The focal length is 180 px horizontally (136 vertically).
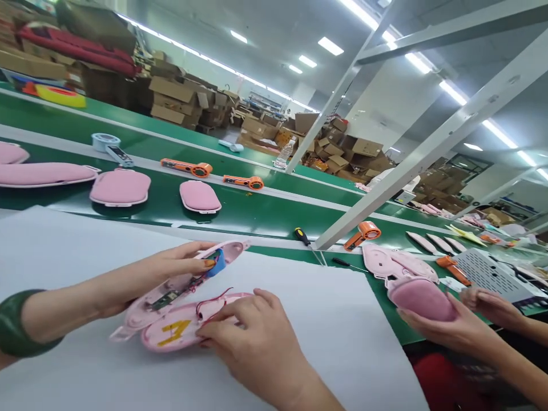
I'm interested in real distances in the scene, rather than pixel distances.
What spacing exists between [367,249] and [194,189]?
64.0 centimetres

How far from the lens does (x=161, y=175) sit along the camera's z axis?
676 mm

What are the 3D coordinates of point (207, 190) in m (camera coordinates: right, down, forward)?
(-0.202, -0.062, 0.613)

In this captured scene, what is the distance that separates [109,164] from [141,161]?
105mm

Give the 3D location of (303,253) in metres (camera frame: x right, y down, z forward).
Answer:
(0.090, 0.189, 0.532)

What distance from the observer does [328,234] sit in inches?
20.57

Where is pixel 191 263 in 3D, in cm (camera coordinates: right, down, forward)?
(-10.0, 9.6, 24.8)

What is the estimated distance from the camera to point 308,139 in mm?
987

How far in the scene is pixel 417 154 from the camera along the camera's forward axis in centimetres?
32.7

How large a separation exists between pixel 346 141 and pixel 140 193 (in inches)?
157.68

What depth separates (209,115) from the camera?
12.385 ft

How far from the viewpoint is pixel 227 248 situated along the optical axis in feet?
1.116

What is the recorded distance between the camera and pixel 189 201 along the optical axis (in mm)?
556

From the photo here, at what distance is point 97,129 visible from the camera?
0.848m

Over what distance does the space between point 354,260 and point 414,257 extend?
0.281 meters

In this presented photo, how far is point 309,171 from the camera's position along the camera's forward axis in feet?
5.547
